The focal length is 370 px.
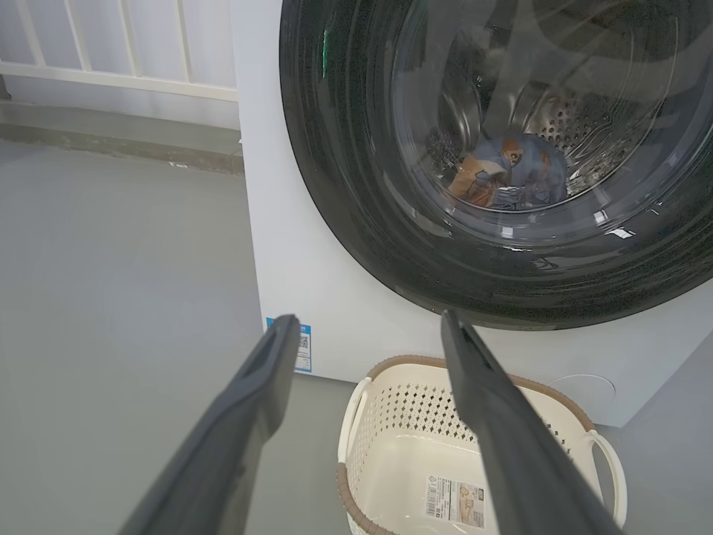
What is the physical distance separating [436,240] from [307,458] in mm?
342

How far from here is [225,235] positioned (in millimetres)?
907

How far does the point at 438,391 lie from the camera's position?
19.27 inches

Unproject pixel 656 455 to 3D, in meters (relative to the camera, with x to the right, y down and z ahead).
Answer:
(0.450, 0.283, 0.503)

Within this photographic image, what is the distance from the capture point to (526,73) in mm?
341

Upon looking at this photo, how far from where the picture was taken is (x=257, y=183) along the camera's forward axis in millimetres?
400

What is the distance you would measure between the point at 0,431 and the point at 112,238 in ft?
1.574

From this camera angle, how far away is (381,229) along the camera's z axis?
37.1cm

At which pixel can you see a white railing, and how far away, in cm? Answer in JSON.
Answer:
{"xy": [105, 77], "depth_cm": 105.5}

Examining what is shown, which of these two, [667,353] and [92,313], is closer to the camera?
[667,353]

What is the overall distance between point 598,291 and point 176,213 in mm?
955

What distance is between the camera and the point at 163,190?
1064 millimetres

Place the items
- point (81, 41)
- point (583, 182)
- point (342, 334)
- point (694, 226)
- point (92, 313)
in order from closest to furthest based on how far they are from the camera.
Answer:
point (694, 226), point (583, 182), point (342, 334), point (92, 313), point (81, 41)

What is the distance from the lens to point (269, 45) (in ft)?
1.028

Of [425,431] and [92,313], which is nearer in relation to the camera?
[425,431]

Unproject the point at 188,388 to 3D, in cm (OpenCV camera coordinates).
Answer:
(-25.6, 18.4, 56.9)

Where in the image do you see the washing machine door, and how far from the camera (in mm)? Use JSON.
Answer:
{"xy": [382, 222], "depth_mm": 369}

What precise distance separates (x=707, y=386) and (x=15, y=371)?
1.184m

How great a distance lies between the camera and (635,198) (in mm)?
342
